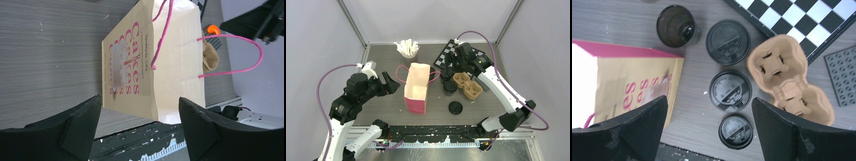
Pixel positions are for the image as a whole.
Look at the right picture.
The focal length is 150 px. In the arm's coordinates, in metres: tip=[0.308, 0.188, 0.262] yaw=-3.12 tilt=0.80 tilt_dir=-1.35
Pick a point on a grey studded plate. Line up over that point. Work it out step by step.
Grey studded plate: at (843, 77)
Going straight down, the gripper lands at: (725, 84)
Offset right in the picture: about 0.262 m
Offset up in the picture: about 0.013 m
Picture right, in the arm's axes = (cos(yaw), sin(yaw)) = (cos(-3.12), sin(-3.12)) = (-1.000, -0.022)
Picture up, in the arm's axes = (-sin(yaw), cos(yaw)) = (0.022, -1.000)
Move = offset right * picture right + offset up * picture up = 0.262 * (-1.000, -0.022) + 0.013 * (0.022, -1.000) = (-0.262, -0.019) m
New position = tip + move = (0.308, 0.188) + (-0.262, -0.019) = (0.046, 0.169) m
Distance to move = sqrt((-0.262)^2 + (-0.019)^2) = 0.263 m
Lined up already (within 0.02 m)? 0.263 >= 0.02, so no
